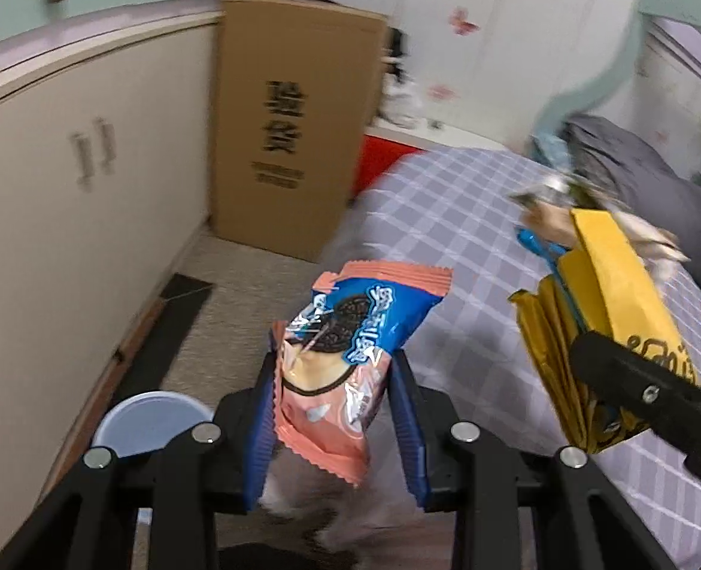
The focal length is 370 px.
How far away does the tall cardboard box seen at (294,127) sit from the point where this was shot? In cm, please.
96 cm, roughly.
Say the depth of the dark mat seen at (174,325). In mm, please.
Around 978 mm.
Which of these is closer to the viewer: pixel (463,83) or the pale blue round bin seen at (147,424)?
The pale blue round bin seen at (147,424) is closer.
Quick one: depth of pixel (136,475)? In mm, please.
Depth: 63 mm.
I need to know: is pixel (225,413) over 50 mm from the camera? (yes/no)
yes
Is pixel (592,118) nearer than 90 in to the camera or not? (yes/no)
yes
